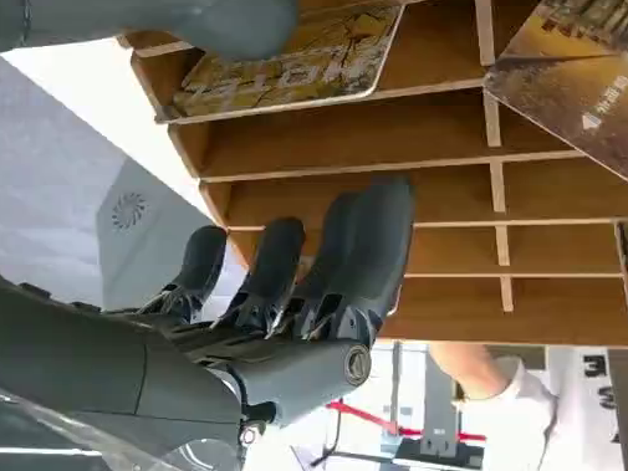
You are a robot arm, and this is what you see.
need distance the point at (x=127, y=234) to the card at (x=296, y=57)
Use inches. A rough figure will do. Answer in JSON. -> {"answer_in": 45}
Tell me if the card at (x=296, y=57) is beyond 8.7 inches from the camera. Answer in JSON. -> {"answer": false}
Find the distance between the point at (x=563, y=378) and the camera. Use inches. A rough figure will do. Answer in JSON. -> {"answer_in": 34}
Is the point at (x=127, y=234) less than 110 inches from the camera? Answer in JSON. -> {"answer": true}
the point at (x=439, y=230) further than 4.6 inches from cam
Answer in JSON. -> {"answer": true}
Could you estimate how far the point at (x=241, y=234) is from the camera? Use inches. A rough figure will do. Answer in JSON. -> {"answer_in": 8}
